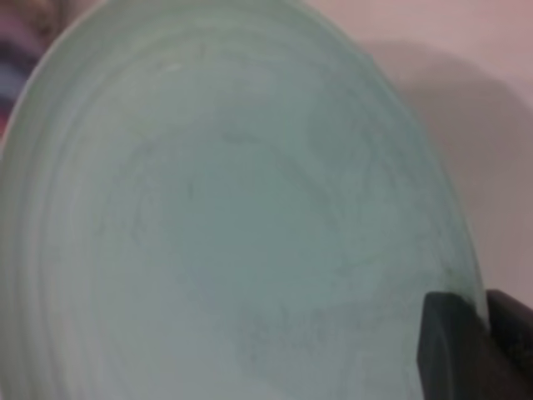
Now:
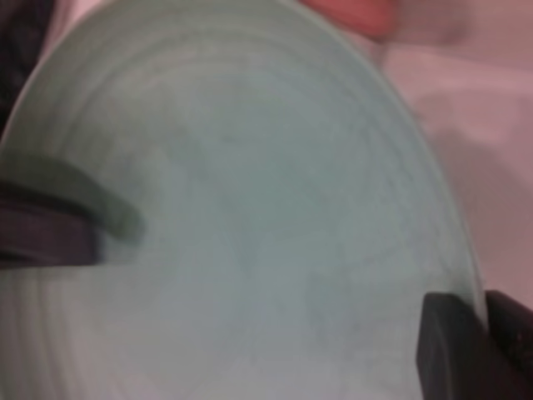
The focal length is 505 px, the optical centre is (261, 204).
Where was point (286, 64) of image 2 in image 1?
out of view
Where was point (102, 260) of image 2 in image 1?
out of view
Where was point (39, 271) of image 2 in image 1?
out of view
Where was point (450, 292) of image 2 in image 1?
moved
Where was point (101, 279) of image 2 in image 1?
out of view
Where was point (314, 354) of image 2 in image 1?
out of view
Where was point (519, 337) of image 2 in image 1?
on the gripper
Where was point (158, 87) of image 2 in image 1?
out of view
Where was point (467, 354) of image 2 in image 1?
on the gripper
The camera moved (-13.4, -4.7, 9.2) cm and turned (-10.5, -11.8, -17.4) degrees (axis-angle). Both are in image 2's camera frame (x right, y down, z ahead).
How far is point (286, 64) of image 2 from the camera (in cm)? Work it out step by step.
Match in image 1: out of view, so can't triangulate
Depth by eye ≈ 15.0 cm
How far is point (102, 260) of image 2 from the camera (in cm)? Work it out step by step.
Match in image 1: out of view, so can't triangulate
Depth by eye ≈ 19.8 cm
